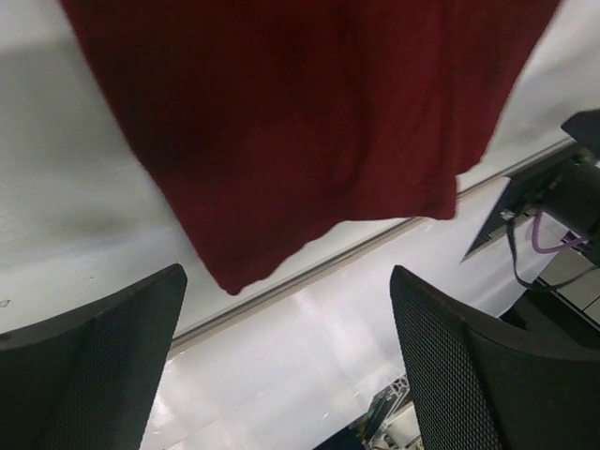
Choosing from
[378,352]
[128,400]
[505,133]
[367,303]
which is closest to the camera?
[128,400]

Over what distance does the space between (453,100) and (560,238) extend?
1.890 ft

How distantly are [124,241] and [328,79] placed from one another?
0.346 feet

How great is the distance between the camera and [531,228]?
474 mm

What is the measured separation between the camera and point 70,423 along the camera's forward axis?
0.249 feet

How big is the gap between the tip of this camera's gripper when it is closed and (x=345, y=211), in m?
0.062

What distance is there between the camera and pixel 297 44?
0.129 metres

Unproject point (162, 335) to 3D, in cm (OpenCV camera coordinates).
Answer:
(-4.7, 3.6, 12.4)

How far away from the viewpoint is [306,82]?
0.142 metres

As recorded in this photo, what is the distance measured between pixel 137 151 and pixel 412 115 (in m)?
0.109

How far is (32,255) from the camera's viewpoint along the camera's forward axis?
133 millimetres

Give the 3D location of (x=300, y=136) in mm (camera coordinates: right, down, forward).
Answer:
(0, -39, 157)

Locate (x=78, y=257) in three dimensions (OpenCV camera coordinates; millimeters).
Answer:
(-87, 11, 144)

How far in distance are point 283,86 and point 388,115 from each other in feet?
0.150

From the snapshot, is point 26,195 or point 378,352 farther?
point 378,352

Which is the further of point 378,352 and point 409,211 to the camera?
point 378,352

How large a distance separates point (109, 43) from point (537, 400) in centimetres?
12.7

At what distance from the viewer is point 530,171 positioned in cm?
33.3

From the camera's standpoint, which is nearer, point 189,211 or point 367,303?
point 189,211

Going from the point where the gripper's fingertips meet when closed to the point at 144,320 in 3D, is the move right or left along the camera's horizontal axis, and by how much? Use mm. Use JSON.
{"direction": "left", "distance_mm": 40}

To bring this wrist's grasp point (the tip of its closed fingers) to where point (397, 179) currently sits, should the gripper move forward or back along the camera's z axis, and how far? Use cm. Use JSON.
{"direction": "forward", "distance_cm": 2.7}

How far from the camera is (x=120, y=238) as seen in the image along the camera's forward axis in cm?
14.9

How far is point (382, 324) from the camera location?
0.401 m

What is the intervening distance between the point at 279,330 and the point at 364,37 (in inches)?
8.08

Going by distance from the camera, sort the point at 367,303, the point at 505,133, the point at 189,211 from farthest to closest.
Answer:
the point at 367,303 → the point at 505,133 → the point at 189,211

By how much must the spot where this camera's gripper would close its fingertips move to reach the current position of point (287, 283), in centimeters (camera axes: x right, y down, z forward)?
(-0.2, 2.0, 9.4)

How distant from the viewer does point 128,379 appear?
0.101 m
